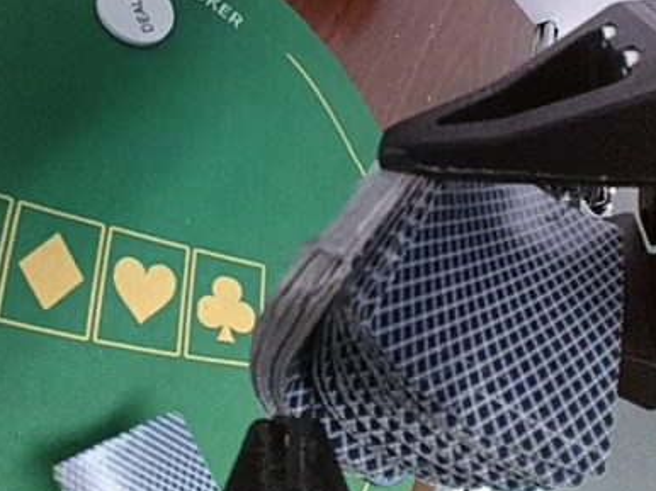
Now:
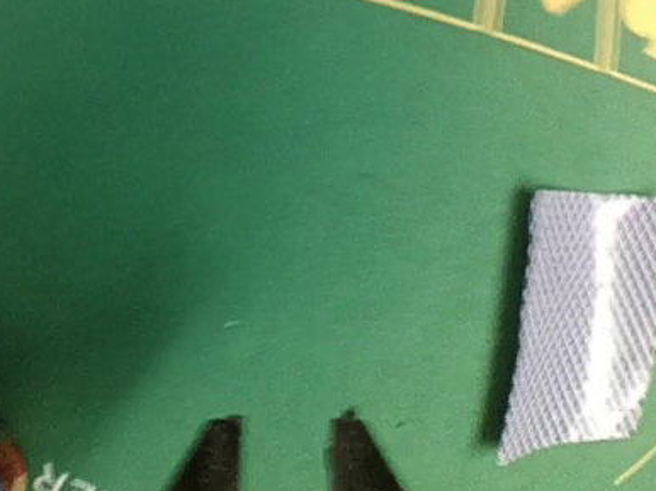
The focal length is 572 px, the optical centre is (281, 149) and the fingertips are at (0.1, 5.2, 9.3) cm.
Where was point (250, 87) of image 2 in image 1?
out of view
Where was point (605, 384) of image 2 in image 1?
out of view
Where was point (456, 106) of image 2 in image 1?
[71, 389]
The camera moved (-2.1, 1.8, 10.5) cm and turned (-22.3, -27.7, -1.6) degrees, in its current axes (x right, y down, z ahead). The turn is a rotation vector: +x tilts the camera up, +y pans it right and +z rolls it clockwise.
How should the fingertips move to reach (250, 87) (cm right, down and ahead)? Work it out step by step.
Same point in image 1: out of view, so can't triangulate
Depth by eye ≈ 14.5 cm
Right of the camera = (x − centre x) × depth / focal length = (250 − 281) × 14.5 / 572 = -0.8 cm
Down from the camera = (y − centre y) × depth / focal length = (87 − 149) × 14.5 / 572 = -1.6 cm
From the fingertips = (right, down, depth) − fingertips = (-0.8, -1.6, 14.5) − (0.1, 5.2, 9.3) = (-0.9, -6.8, 5.2) cm
Between the fingers? no
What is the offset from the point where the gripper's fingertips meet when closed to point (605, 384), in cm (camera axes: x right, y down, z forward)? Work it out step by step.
Same point in image 1: out of view, so can't triangulate
Depth by eye ≈ 15.7 cm
Right of the camera ≈ 10.7 cm
Down from the camera ≈ 7.8 cm
From the fingertips = (right, down, depth) − fingertips = (10.7, 7.8, 15.7) − (0.1, 5.2, 9.3) = (10.6, 2.6, 6.4) cm
Between the fingers? no
